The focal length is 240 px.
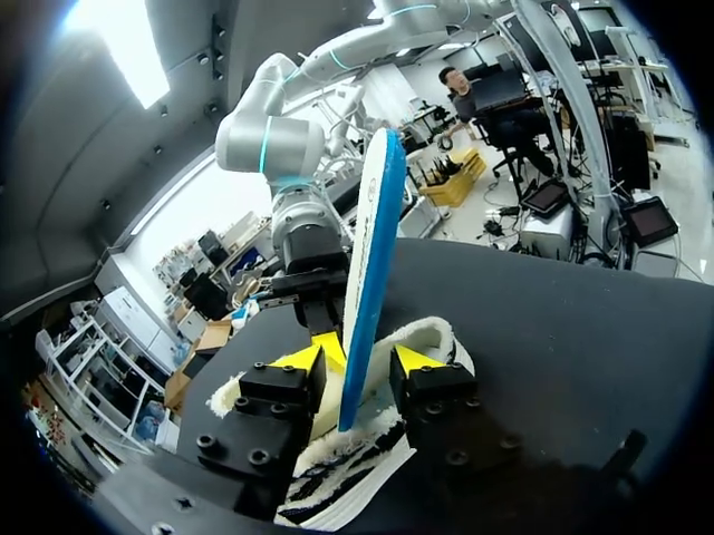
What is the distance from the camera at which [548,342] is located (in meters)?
0.135

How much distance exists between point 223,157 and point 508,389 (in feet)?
1.454

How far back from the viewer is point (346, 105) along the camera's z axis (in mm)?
1165

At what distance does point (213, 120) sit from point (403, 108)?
14.617ft

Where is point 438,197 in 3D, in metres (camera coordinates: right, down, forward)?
(0.747, -0.597, 2.073)

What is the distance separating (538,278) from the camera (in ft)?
0.609

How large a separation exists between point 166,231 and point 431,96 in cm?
706.7

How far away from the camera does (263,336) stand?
1.474 ft

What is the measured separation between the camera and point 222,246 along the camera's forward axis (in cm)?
381.3

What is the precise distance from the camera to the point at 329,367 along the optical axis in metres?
0.161

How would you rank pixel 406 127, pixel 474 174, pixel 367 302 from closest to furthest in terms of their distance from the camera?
pixel 367 302 < pixel 474 174 < pixel 406 127

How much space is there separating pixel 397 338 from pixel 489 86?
1490mm

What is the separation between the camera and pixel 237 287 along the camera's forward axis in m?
1.341

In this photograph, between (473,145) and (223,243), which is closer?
(473,145)

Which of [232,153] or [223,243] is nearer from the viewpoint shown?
[232,153]

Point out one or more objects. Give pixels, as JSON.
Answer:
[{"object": "thin blue insole", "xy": [368, 269]}]

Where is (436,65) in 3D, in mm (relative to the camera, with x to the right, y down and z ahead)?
(1982, -5030, 4225)

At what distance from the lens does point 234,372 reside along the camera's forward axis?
0.395m
